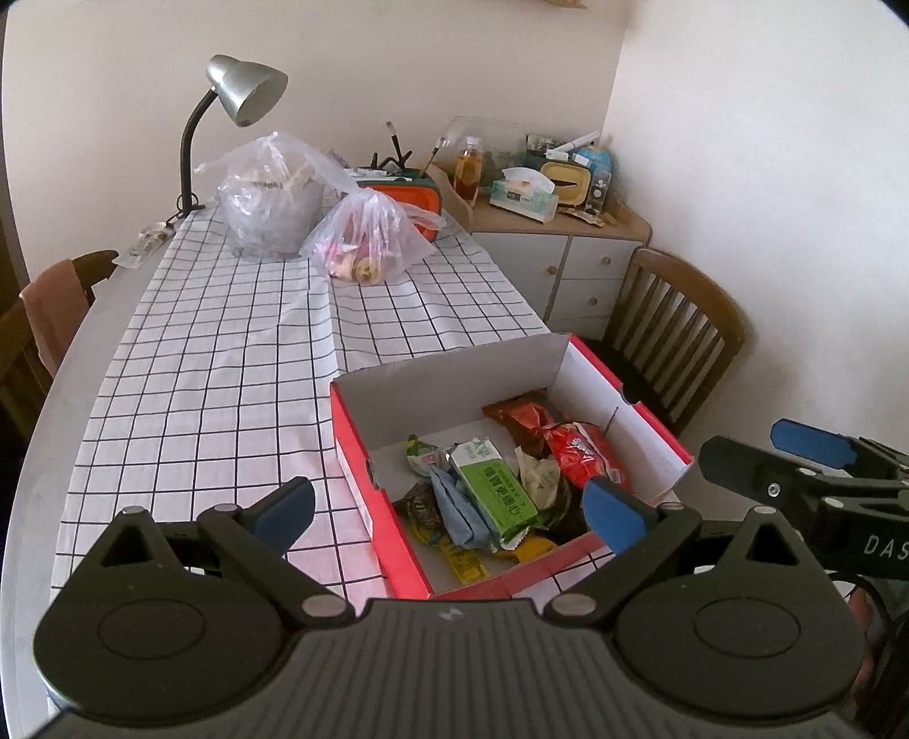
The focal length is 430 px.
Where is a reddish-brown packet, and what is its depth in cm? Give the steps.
Pixel: (525, 414)
Opposite edges: (510, 435), (547, 397)
Apparent span = √((547 - 510)² + (435 - 397)²) = 53 px
Actual span ≈ 5.9 cm
Depth = focal length · actual span / apparent span = 430 · 5.9 / 53 = 47.9 cm
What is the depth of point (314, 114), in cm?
89.0
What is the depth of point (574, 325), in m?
1.240
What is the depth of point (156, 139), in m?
0.744
